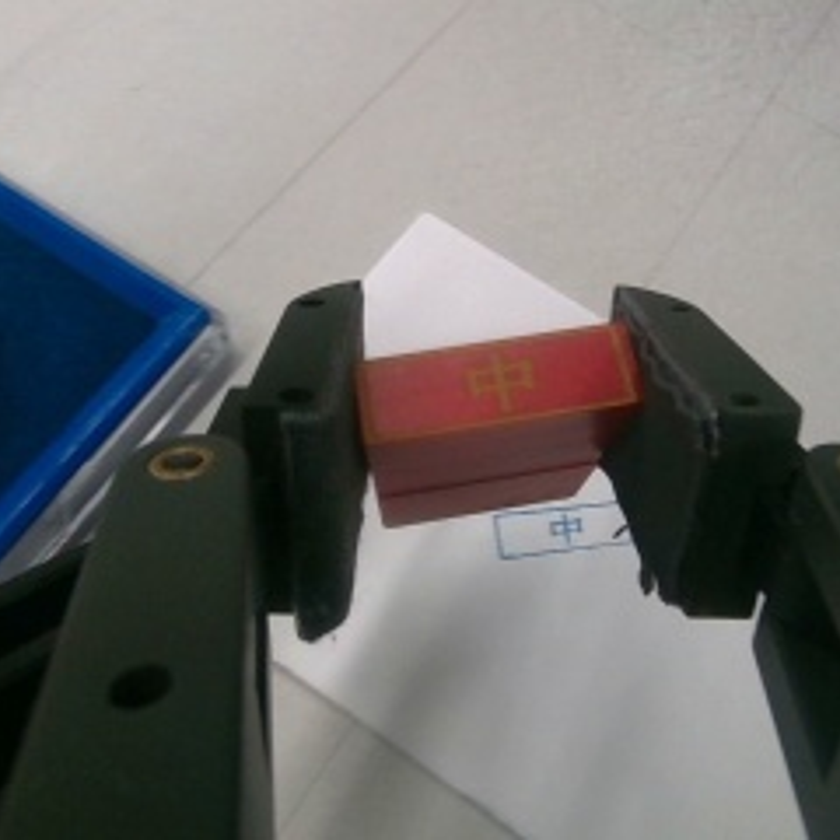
Prompt: How wide does the hand have to open to take the red block at pixel (491, 418) in centimetres? Number only.
Response: 3.4

Prompt: In this picture, how far from the camera is the red block at pixel (491, 418) in centimetres? Number only.
Response: 9.4

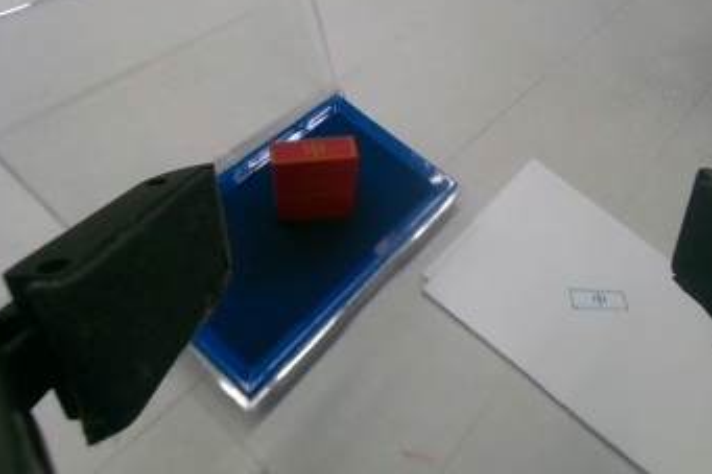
Prompt: In this picture, how far from the camera is the blue tray in centimetres? Number only.
Response: 19.1

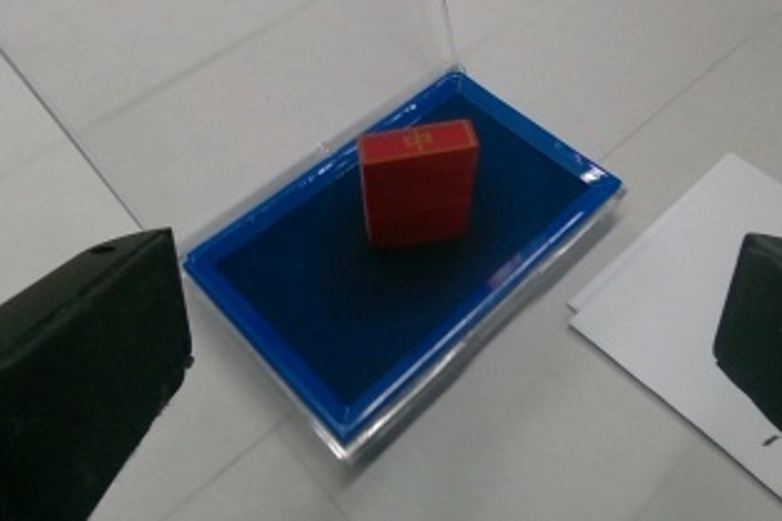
Prompt: In this picture, how far from the camera is the red block in centimetres? Number only.
Response: 14.6

